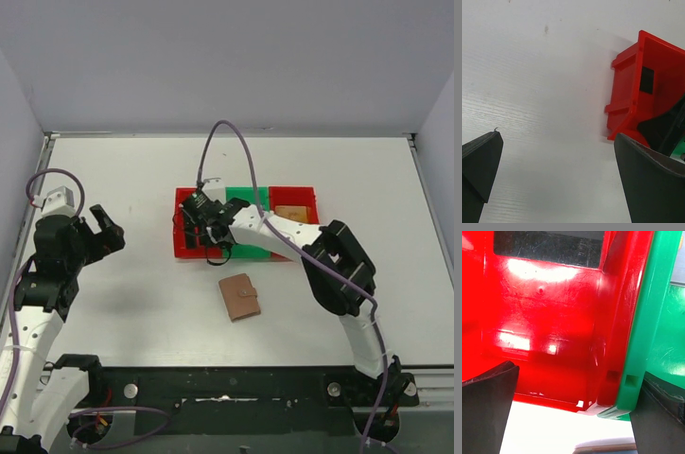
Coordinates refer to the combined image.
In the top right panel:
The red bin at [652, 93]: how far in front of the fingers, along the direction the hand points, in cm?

Approx. 20.9 centimetres.

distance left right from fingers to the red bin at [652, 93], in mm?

Probably 181 millimetres right.

